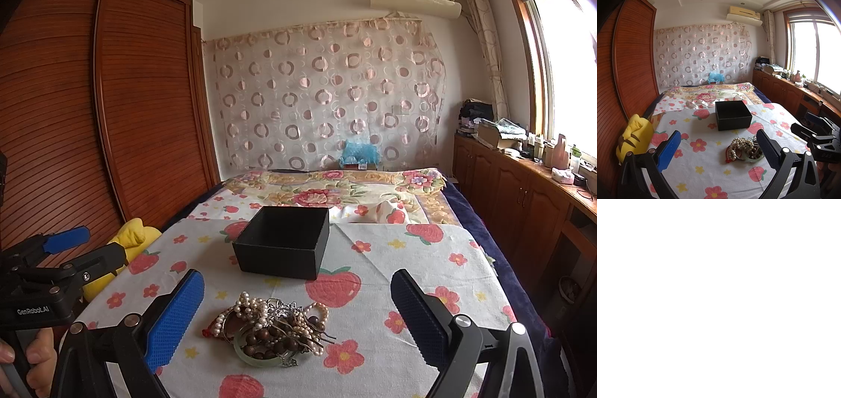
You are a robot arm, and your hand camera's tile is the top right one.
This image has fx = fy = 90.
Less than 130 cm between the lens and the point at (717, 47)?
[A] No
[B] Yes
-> A
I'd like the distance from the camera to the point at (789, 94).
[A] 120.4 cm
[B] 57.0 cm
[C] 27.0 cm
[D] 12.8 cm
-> A
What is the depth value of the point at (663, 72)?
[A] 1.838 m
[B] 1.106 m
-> A
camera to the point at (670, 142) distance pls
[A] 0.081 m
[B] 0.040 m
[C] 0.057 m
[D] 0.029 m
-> A
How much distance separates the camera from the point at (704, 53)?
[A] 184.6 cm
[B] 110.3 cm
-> A
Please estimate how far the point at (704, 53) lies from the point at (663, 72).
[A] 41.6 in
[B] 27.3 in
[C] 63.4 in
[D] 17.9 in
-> A
